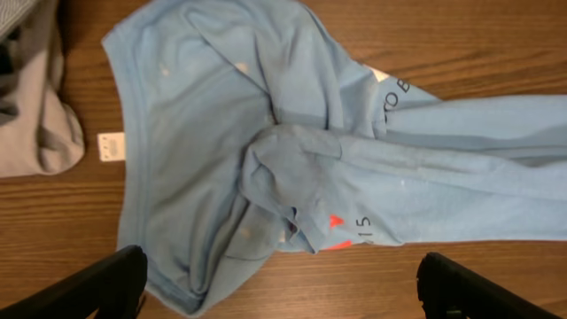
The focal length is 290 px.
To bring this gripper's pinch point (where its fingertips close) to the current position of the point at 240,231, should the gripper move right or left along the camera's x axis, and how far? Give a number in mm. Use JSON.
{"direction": "left", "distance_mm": 39}

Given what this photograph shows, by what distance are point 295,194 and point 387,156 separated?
3.66 inches

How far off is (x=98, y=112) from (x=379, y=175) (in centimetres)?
27.3

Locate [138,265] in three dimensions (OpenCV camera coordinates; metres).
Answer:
(-0.046, 0.033, 0.091)

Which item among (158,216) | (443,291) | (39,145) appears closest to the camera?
(443,291)

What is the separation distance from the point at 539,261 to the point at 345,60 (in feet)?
1.073

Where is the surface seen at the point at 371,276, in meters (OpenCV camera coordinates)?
(0.095, 0.128, 0.314)

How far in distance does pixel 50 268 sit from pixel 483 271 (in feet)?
1.511

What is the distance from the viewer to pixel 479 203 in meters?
0.315

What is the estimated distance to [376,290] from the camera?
31.6cm

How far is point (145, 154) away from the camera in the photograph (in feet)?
0.904

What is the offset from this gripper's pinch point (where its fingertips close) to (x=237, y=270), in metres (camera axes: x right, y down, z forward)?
(-0.042, 0.068, 0.169)

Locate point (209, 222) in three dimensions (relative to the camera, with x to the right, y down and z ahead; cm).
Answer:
(-7.5, 6.2, 28.7)

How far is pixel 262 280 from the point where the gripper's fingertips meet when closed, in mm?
228

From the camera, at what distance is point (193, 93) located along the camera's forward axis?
274 millimetres

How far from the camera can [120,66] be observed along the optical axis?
25.2 centimetres

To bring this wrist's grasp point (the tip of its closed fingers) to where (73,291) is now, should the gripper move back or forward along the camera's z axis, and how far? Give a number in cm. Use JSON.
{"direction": "back", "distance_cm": 3.2}

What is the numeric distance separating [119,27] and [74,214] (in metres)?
0.180

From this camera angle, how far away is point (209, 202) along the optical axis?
28.7cm

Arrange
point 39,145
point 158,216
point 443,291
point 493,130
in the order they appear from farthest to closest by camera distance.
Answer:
point 493,130 > point 158,216 > point 39,145 > point 443,291

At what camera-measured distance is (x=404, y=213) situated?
30.4cm

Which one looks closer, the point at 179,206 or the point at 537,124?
the point at 179,206

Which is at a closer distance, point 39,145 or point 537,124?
point 39,145

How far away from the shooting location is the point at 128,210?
0.279 meters

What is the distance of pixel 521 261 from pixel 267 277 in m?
0.294

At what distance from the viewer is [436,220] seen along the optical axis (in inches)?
12.15

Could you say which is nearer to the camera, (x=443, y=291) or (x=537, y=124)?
(x=443, y=291)
